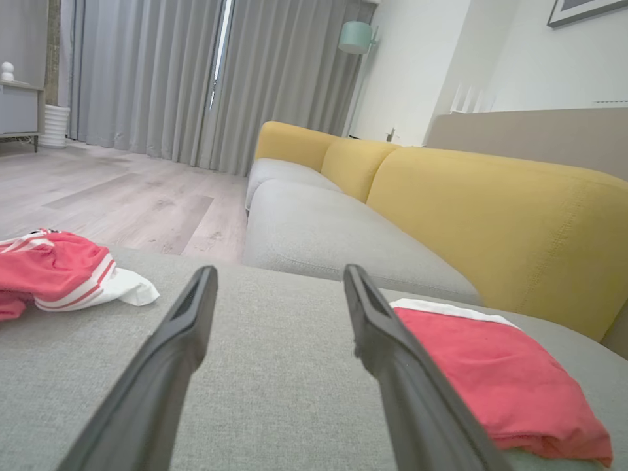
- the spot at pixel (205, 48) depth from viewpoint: 3.28 metres
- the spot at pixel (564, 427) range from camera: 0.25 metres
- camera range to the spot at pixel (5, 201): 1.33 metres
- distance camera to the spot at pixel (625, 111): 0.97 metres
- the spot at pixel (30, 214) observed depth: 1.29 metres
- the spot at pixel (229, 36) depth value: 3.30 metres
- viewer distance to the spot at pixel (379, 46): 3.15 metres
